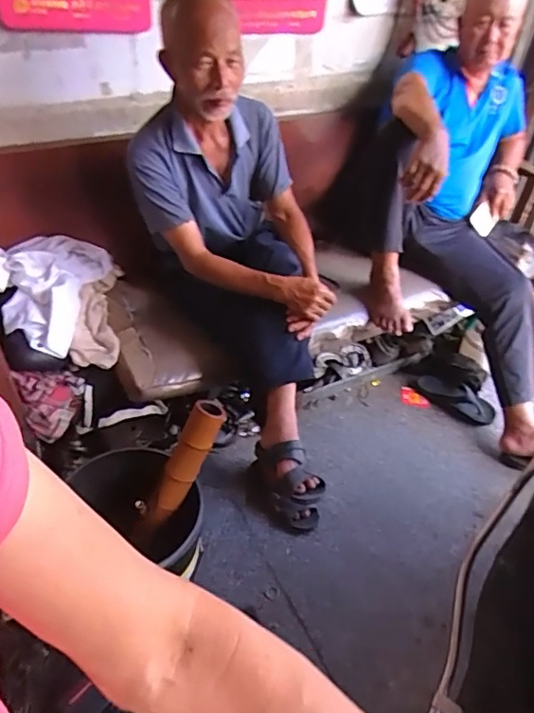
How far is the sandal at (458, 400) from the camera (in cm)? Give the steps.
Edge pixels: (416, 377), (491, 424)
Real size ≈ 30.8 cm
Size in pixels = sqrt((491 - 416)^2 + (424 - 377)^2) = 89 px
Focal length ≈ 540 px
Distance = focal length * real size / size in pixels = 540 * 30.8 / 89 = 186.9 cm
